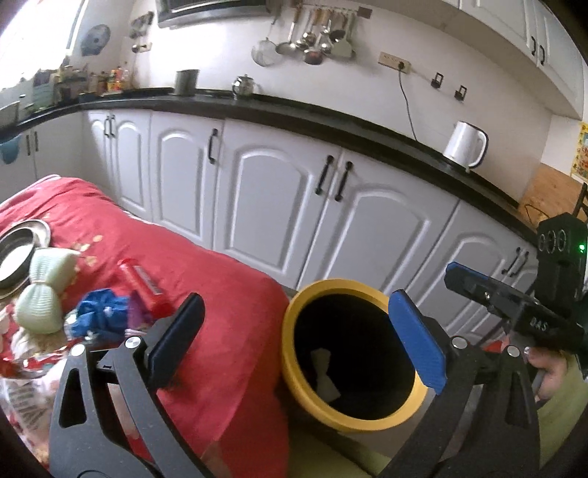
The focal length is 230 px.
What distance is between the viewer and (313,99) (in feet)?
3.451

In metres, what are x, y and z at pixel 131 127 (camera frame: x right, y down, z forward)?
(-0.777, -0.512, 0.788)

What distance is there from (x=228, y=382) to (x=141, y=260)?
0.652 feet

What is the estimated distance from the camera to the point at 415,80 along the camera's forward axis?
0.827 metres

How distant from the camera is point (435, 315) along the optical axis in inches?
31.04

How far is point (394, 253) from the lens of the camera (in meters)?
0.718

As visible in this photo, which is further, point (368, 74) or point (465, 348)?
point (368, 74)

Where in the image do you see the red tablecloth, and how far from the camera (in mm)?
(228, 293), 269 mm

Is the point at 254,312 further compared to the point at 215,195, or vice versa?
the point at 215,195

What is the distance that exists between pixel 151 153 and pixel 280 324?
0.957 m

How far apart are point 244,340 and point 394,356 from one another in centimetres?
31.5

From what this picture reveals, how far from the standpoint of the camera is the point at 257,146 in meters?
0.684

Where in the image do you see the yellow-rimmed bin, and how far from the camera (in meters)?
(294, 371), 0.234 meters

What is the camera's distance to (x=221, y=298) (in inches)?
10.21

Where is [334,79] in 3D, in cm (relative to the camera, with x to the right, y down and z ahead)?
(21.0, -80.3, 96.4)

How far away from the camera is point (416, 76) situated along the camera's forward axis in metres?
0.814

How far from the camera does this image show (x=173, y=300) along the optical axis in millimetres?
236

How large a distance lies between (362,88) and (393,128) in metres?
0.260

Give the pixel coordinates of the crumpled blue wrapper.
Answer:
(100, 318)

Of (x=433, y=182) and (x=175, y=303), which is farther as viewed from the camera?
(x=433, y=182)
